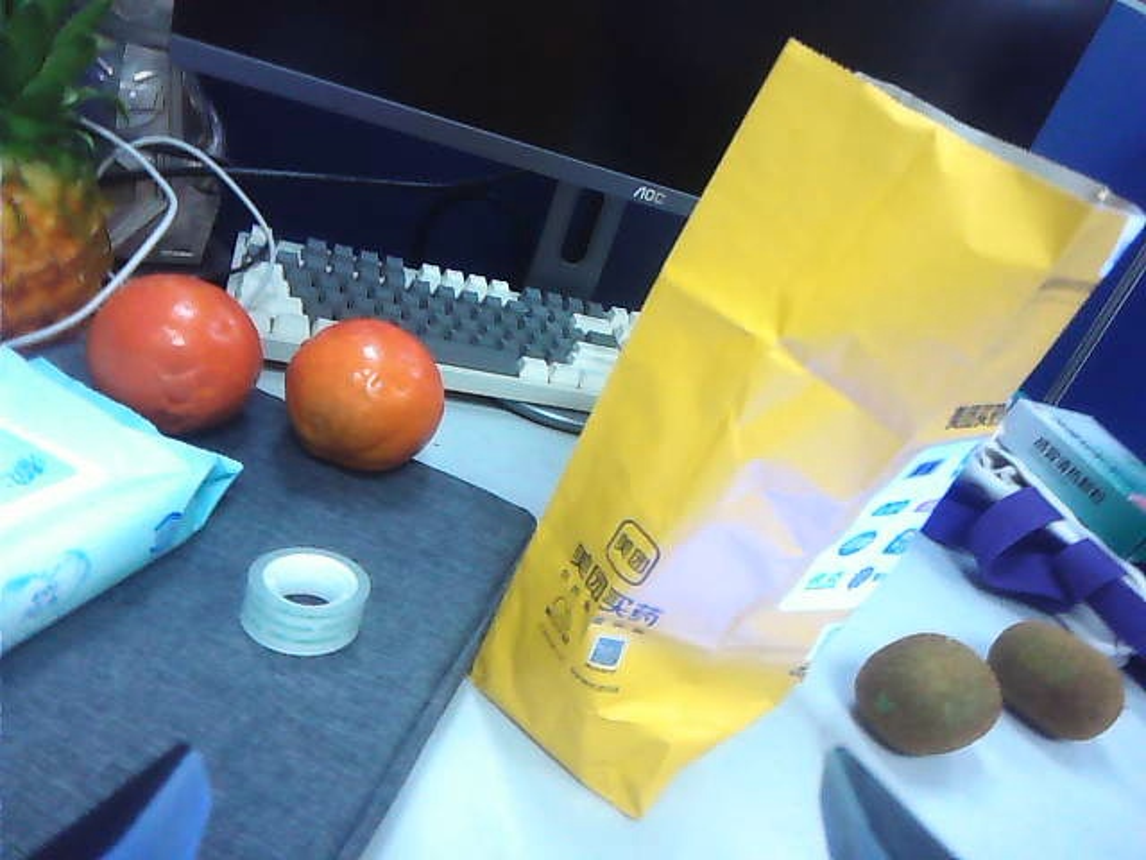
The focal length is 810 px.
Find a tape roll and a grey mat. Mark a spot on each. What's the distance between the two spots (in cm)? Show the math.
Tape roll: pixel (307, 601), depth ~ 33.3 cm
Grey mat: pixel (271, 719), depth ~ 28.6 cm
Gap in the image plane ~ 3.2 cm
Depth gap = 33.3 - 28.6 = 4.7 cm
Straight-line distance = sqrt(gap in the image plane**2 + depth gap**2) = sqrt(3.2**2 + 4.7**2) = 5.7 cm
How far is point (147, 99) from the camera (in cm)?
50.0
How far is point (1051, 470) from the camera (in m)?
0.64
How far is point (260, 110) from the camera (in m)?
0.59
